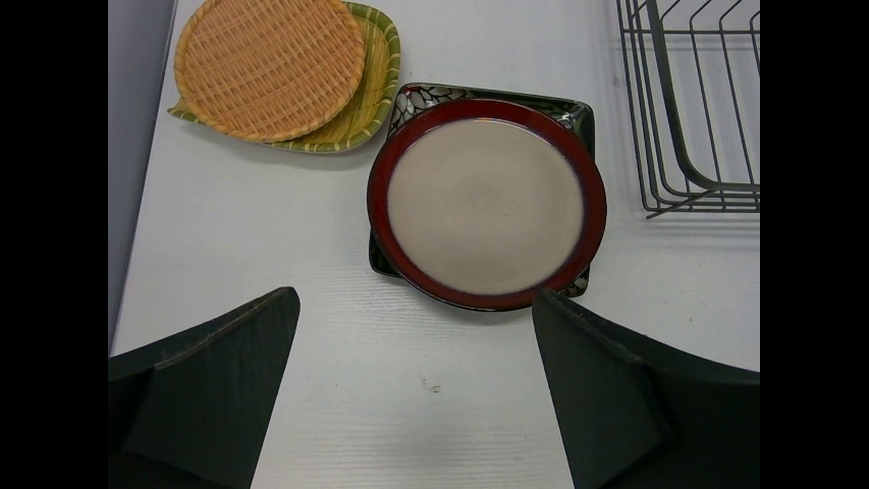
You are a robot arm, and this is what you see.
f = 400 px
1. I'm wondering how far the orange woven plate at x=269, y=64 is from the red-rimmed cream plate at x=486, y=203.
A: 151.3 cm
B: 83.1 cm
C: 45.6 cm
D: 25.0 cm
D
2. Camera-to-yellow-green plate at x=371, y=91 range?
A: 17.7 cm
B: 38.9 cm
B
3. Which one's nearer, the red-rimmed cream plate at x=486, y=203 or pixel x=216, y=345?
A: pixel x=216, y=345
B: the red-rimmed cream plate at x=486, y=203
A
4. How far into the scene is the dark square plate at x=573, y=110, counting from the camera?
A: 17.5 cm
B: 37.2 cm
B
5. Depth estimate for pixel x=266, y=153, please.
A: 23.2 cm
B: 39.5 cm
B
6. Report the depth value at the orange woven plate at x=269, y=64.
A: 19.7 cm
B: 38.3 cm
B
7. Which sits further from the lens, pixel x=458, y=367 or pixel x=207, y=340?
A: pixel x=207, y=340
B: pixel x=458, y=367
B
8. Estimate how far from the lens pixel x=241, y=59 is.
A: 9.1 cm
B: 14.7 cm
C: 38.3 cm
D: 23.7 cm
C
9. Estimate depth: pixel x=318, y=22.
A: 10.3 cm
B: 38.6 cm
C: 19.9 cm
B
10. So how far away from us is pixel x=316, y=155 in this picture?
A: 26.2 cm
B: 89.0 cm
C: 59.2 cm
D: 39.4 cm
D
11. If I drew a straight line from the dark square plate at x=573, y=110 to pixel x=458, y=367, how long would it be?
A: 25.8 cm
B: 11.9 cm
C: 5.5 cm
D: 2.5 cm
A
